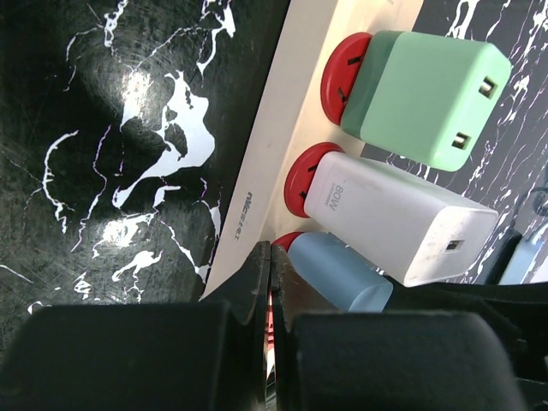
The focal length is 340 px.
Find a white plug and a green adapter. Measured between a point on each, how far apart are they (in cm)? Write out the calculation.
White plug: pixel (415, 229), depth ≈ 11.2 cm
Green adapter: pixel (426, 90), depth ≈ 10.9 cm
Gap across the image ≈ 4.6 cm
Depth gap = 11.2 - 10.9 = 0.3 cm
Total distance = √(gap across the image² + depth gap²) = √(4.6² + 0.3²) = 4.6 cm
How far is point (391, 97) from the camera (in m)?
0.119
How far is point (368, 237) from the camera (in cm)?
12.6
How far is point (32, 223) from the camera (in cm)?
12.0
